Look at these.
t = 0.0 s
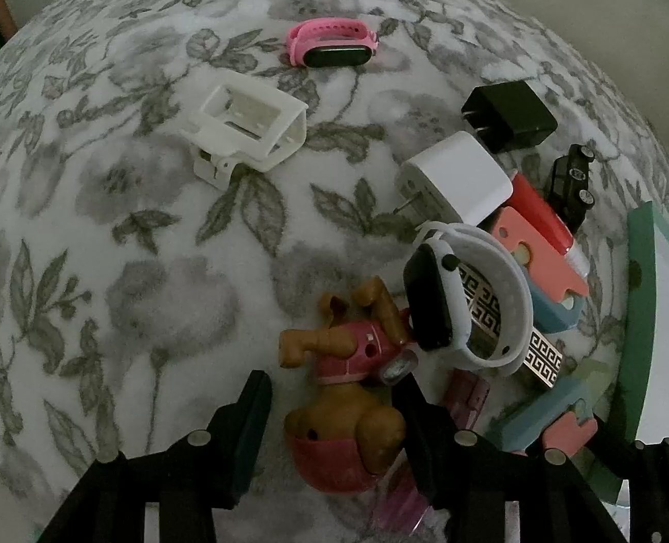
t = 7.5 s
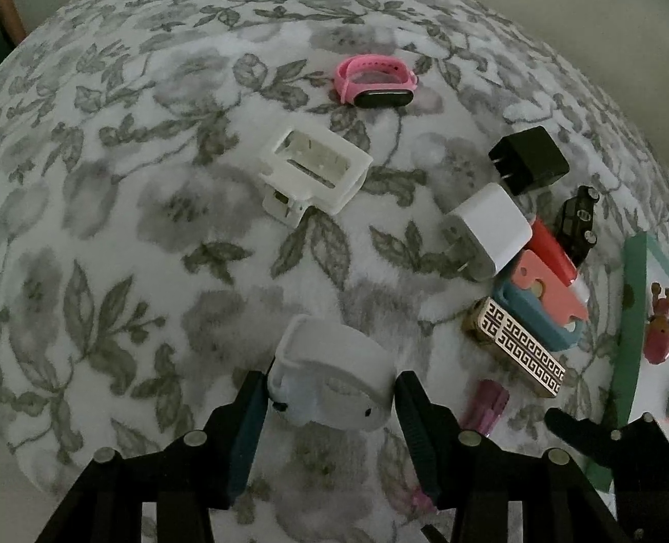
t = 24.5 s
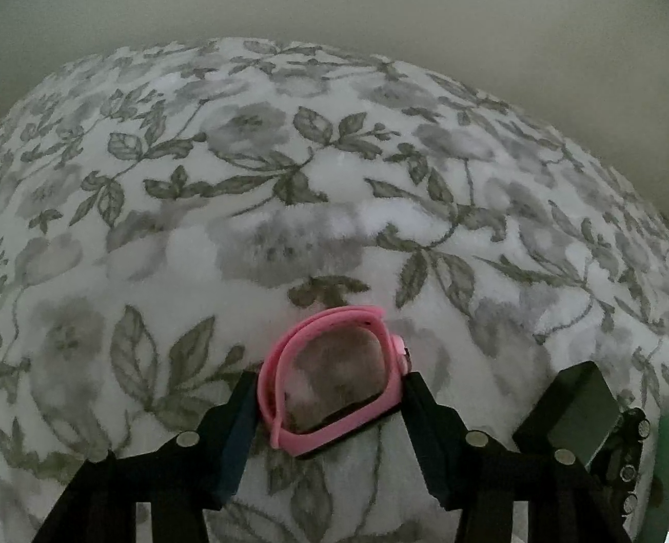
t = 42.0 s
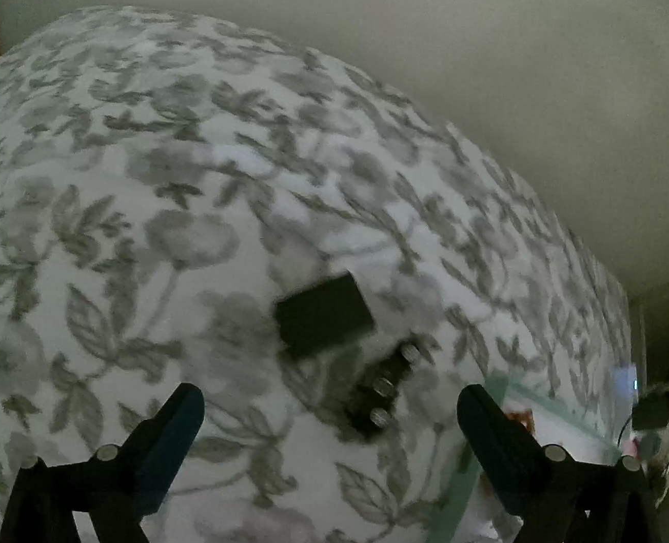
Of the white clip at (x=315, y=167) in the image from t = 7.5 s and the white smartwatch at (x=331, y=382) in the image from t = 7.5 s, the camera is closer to the white smartwatch.
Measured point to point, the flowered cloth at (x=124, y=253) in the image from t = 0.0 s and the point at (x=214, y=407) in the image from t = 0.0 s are 0.08 metres apart.
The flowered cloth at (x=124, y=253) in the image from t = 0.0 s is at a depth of 0.13 metres.
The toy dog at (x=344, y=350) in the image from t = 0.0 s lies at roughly 0.10 metres from the camera.
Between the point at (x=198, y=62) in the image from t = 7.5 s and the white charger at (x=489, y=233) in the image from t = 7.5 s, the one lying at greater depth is the point at (x=198, y=62) in the image from t = 7.5 s.
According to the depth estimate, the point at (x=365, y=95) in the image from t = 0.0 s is 0.17 metres from the camera.
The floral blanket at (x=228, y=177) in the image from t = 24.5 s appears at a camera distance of 0.18 metres.
